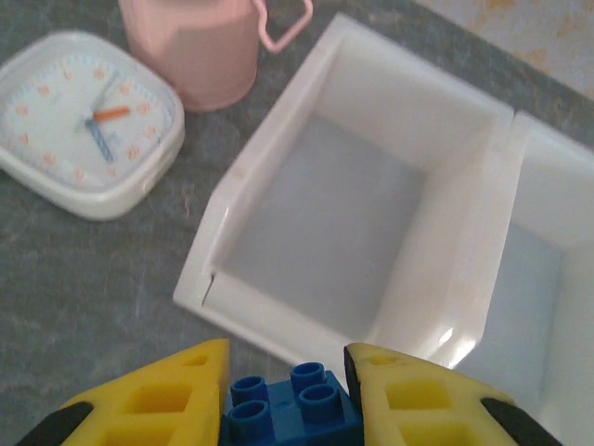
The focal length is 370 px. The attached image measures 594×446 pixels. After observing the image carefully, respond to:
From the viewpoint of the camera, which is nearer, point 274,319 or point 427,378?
point 427,378

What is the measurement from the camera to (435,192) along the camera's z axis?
9.68 inches

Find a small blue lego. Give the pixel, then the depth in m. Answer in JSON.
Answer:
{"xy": [292, 409], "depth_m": 0.082}

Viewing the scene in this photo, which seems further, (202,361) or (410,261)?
(410,261)

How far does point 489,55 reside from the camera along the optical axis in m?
0.354

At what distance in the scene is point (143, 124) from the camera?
0.213 meters

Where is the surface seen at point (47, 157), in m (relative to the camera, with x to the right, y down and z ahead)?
(-0.127, -0.034, 0.187)

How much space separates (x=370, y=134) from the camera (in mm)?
267

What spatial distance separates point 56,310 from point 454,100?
255 mm

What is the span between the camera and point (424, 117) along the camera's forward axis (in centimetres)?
23.2

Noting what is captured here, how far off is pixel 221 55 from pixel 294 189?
9.5 cm

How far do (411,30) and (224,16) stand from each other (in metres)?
0.221

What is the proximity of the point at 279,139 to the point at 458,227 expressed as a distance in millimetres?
99

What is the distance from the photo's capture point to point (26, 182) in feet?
0.624

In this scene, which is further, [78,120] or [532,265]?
[532,265]

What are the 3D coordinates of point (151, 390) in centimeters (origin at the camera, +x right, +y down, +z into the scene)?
(-2.7, 3.2, 6.9)

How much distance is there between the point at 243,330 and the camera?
18.2 centimetres

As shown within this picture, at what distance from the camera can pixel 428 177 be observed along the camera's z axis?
27.1 cm

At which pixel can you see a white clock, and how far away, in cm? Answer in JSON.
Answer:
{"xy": [86, 122], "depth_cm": 20.2}
